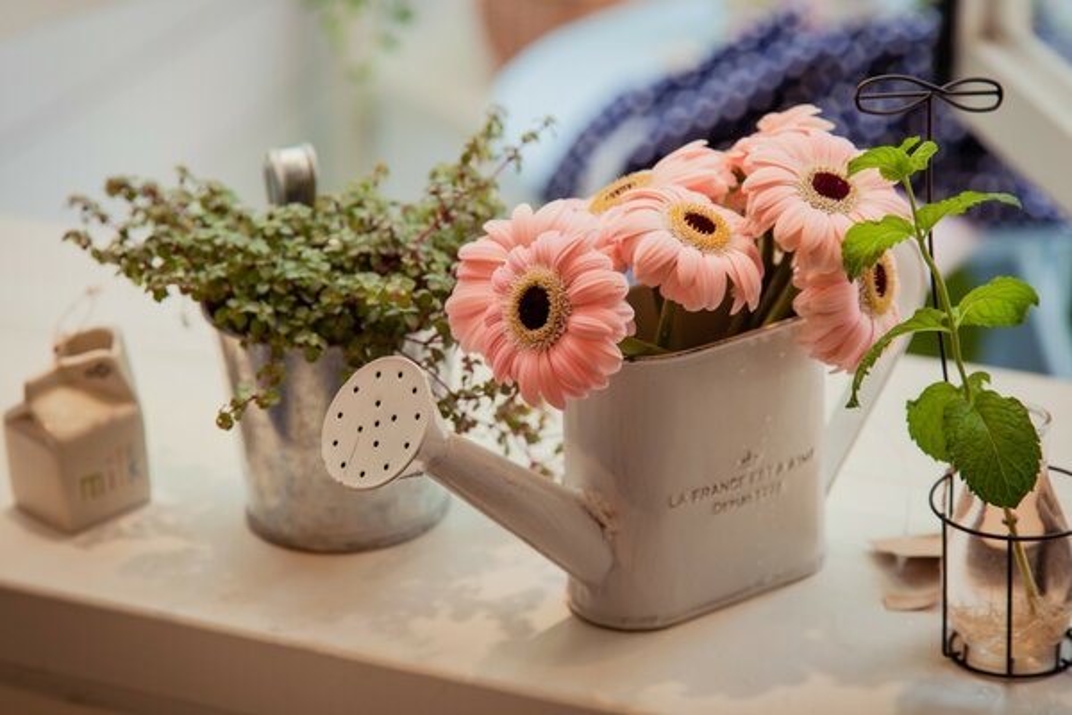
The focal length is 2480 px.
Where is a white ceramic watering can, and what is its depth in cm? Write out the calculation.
Position in the image: (644, 467)
Edge pixels: (338, 478), (842, 456)
Size in the image = √((842 − 338)² + (478 − 456)²) = 504 px
Actual size ≈ 22.1 cm
Distance = focal length × actual size ÷ size in the image = 2480 × 22.1 ÷ 504 = 108.7 cm
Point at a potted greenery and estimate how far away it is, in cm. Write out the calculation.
Position in the image: (976, 449)
Edge pixels: (906, 143), (1030, 674)
Size in the image = √((1030 − 906)² + (674 − 143)²) = 545 px
Actual size ≈ 23.2 cm
Distance = focal length × actual size ÷ size in the image = 2480 × 23.2 ÷ 545 = 105.6 cm
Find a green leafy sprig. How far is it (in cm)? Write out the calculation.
Position in the image: (322, 272)
Edge pixels: (68, 233), (544, 415)
Size in the image = √((544 − 68)² + (415 − 233)²) = 510 px
Actual size ≈ 23.4 cm
Distance = focal length × actual size ÷ size in the image = 2480 × 23.4 ÷ 510 = 113.8 cm
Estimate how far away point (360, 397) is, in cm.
103.8
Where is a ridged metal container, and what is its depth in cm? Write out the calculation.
Position in the image: (302, 472)
Edge pixels: (220, 333), (381, 546)
Size in the image = √((381 − 220)² + (546 − 333)²) = 267 px
Actual size ≈ 12.6 cm
Distance = focal length × actual size ÷ size in the image = 2480 × 12.6 ÷ 267 = 117.0 cm
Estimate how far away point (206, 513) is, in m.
1.232
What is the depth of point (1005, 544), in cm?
106.0
